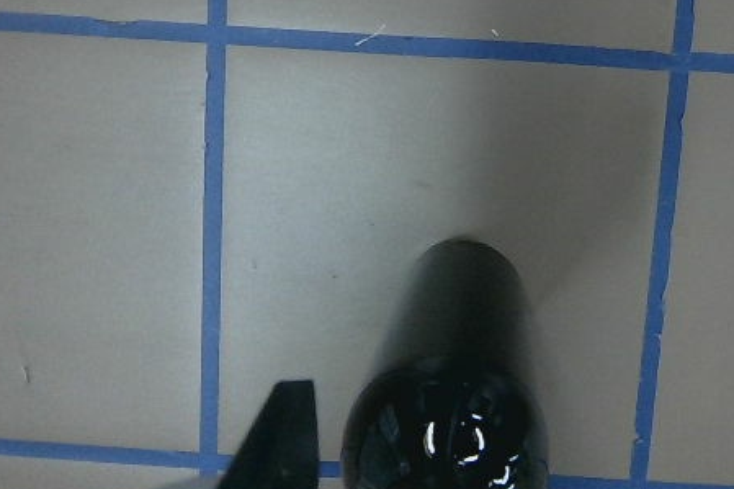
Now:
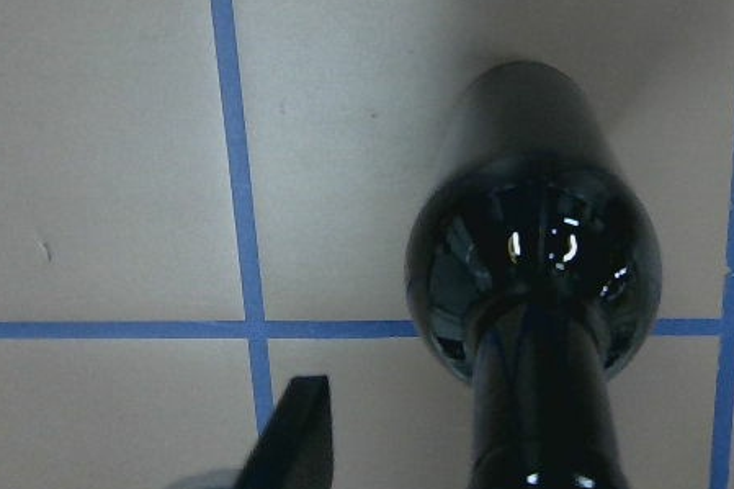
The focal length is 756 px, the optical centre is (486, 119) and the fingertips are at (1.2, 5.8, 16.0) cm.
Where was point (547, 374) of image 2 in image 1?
out of view
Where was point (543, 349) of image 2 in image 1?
out of view
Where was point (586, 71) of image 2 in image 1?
[520, 252]
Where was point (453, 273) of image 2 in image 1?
[380, 452]
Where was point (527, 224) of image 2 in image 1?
[442, 418]
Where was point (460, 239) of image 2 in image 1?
[388, 422]
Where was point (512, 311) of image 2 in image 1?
out of view
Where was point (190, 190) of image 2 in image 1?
[164, 330]
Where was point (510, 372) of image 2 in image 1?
out of view
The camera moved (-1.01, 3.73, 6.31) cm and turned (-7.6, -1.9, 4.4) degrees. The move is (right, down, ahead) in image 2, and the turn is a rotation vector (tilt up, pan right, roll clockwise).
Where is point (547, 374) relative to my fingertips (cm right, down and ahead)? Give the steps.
Match in image 1: out of view, so can't triangulate
Depth ~ 14.9 cm
Right of the camera = (x - centre x) * depth / focal length = (547 - 486) * 14.9 / 756 = 1.2 cm
Down from the camera = (y - centre y) * depth / focal length = (374 - 119) * 14.9 / 756 = 5.0 cm
From the fingertips = (right, down, depth) - fingertips = (1.2, 5.0, 14.9) - (1.2, 5.8, 16.0) = (0.0, -0.8, -1.1) cm
Between the fingers? yes
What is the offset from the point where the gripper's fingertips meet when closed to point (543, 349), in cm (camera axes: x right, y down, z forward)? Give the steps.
Match in image 1: out of view, so can't triangulate
Depth ~ 15.8 cm
Right of the camera = (x - centre x) * depth / focal length = (543 - 486) * 15.8 / 756 = 1.2 cm
Down from the camera = (y - centre y) * depth / focal length = (349 - 119) * 15.8 / 756 = 4.8 cm
From the fingertips = (right, down, depth) - fingertips = (1.2, 4.8, 15.8) - (1.2, 5.8, 16.0) = (0.0, -1.0, -0.2) cm
Between the fingers? maybe
